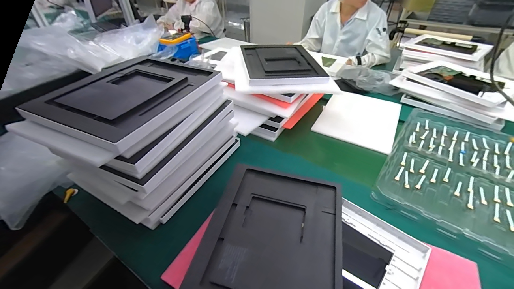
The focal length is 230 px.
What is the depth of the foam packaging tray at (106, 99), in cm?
48.1
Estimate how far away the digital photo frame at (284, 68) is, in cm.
79.0
